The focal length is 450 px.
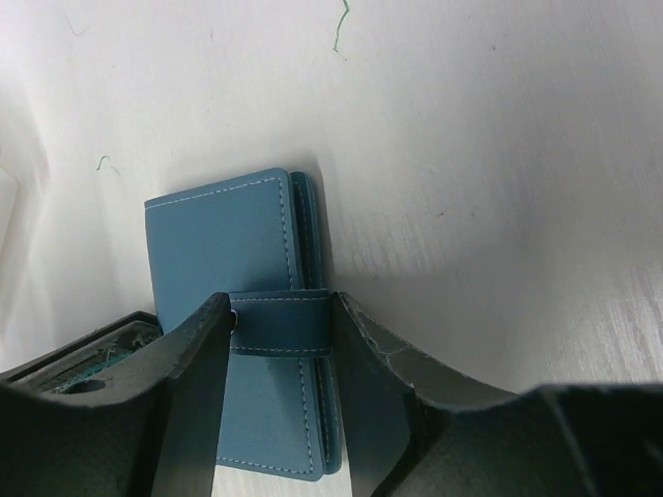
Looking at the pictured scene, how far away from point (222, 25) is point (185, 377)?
146 millimetres

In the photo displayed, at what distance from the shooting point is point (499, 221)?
0.427 feet

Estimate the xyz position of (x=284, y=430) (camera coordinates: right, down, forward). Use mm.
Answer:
(-16, 61, 148)

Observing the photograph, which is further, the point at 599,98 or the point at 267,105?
the point at 267,105

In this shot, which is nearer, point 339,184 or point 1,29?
point 339,184

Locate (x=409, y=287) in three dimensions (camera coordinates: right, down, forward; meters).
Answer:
(0.024, 0.012, 0.142)

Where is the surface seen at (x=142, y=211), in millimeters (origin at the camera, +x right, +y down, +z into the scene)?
(-87, -17, 197)

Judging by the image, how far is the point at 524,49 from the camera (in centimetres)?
12.6

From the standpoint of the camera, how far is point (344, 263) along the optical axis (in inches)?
6.01

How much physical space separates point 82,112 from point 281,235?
0.477 feet

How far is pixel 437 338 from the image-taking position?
0.139 meters

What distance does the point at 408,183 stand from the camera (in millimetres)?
141

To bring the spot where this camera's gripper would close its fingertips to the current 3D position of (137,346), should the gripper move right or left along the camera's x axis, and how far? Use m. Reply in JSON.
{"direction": "left", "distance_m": 0.063}

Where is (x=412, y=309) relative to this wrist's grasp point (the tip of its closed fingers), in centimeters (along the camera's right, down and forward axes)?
(4.2, 0.2, -0.6)

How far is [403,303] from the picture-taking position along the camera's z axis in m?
0.144

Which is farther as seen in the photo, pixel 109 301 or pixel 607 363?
pixel 109 301

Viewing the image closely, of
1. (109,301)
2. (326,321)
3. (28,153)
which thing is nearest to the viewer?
(326,321)

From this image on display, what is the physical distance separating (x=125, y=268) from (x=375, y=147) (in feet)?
0.436

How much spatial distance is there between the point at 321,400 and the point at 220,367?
45 mm

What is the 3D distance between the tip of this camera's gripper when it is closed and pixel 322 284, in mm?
15

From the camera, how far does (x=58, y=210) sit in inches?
8.97

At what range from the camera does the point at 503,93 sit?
12.8 centimetres

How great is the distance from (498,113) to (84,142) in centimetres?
19.3

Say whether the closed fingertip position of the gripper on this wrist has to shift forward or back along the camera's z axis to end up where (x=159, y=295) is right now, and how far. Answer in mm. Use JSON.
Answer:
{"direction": "forward", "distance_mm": 25}

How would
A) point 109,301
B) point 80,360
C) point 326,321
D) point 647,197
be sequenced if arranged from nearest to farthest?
point 647,197
point 326,321
point 80,360
point 109,301

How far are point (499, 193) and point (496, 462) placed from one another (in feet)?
0.327

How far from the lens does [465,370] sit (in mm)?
136
